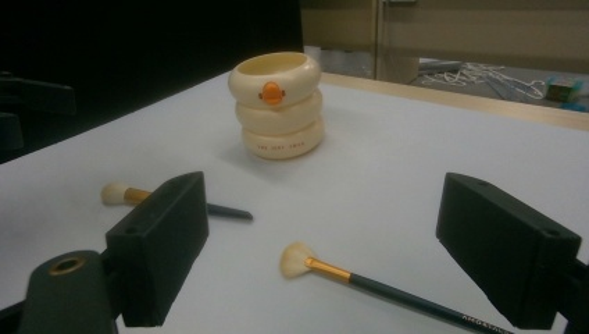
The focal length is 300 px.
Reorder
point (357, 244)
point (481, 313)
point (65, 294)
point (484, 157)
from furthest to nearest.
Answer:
1. point (484, 157)
2. point (357, 244)
3. point (481, 313)
4. point (65, 294)

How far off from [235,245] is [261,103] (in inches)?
5.53

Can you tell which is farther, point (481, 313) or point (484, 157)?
point (484, 157)

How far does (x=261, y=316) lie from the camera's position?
0.200m

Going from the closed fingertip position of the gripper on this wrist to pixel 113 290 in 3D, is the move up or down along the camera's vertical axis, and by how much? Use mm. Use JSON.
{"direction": "down", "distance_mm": 19}

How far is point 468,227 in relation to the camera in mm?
84

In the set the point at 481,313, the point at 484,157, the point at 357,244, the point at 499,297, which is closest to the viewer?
the point at 499,297

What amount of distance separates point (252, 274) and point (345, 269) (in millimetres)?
70

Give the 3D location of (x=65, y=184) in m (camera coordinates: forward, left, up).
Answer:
(0.364, 0.277, -0.021)

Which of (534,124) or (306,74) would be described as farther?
(534,124)

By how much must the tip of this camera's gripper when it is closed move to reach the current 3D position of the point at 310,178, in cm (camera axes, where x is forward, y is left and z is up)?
(20.1, -0.8, -0.6)

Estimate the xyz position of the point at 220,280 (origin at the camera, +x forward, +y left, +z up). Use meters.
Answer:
(0.226, 0.055, -0.085)

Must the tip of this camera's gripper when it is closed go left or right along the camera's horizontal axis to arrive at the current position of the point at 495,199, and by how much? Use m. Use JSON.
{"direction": "right", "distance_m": 0.042}

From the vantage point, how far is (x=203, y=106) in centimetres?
51.2

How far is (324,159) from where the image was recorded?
34.0 cm

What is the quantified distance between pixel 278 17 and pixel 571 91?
5.323 ft

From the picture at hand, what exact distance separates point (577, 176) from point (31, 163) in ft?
2.091

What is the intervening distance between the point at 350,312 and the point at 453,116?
0.978 ft

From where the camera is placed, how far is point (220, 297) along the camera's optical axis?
21.5 centimetres

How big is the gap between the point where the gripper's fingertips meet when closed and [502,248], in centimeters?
5.9

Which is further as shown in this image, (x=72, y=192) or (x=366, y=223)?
(x=72, y=192)

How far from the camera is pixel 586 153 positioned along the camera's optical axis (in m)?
0.291

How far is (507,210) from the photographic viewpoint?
72 millimetres

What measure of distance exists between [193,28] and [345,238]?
35.24 inches

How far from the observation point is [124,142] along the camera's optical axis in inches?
17.20

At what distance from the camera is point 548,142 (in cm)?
31.3

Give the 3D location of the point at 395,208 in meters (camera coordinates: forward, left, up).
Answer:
(0.265, -0.089, -0.036)
